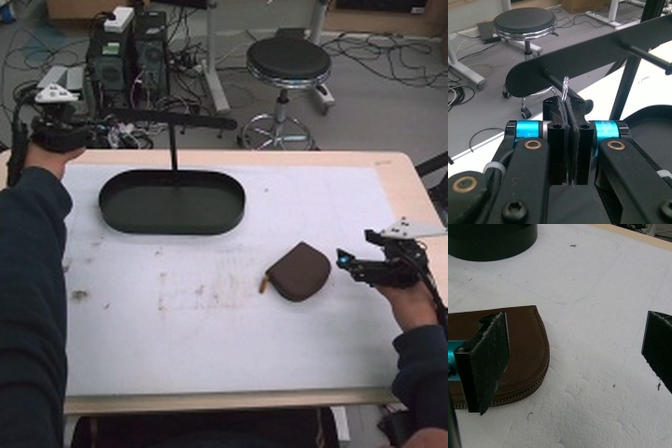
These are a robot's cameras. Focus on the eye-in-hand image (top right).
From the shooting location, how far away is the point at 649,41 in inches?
6.43

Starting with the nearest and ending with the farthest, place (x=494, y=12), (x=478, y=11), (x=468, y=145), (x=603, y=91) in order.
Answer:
(x=603, y=91) → (x=468, y=145) → (x=478, y=11) → (x=494, y=12)

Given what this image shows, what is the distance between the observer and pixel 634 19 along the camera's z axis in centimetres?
234.8

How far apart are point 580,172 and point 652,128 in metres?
0.286

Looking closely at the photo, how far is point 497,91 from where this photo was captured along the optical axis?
1394mm

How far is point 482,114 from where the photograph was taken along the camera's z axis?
123.4 cm

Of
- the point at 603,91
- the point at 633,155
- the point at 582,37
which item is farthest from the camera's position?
the point at 582,37

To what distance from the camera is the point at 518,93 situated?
0.129 meters

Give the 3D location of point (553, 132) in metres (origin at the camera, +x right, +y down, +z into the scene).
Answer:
(-0.003, 0.008, 0.085)

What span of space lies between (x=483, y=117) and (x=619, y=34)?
1.193 m

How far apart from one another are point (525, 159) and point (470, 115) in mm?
1282

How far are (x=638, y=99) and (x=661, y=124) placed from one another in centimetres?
6.6

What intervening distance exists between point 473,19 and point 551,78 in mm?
1605

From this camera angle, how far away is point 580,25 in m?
2.206

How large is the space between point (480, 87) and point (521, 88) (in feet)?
4.507

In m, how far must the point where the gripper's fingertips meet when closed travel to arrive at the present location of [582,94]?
0.311

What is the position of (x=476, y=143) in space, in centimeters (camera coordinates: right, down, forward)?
(-46.4, 17.4, 108.8)

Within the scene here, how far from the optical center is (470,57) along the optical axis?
1700 millimetres

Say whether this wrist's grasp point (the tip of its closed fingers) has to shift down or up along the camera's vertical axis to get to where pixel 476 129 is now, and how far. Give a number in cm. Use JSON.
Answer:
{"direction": "down", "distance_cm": 9.4}

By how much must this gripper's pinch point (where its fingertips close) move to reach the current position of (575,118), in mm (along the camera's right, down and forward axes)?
(6, -5, -23)

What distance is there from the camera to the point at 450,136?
3.632ft

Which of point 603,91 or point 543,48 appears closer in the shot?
point 603,91

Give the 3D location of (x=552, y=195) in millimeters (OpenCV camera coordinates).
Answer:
(-10, 105, 253)

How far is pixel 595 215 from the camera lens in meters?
0.241

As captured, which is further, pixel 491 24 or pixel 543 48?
pixel 491 24

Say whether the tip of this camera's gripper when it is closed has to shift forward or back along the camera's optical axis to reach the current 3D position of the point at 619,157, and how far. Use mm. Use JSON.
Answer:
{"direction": "back", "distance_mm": 45}
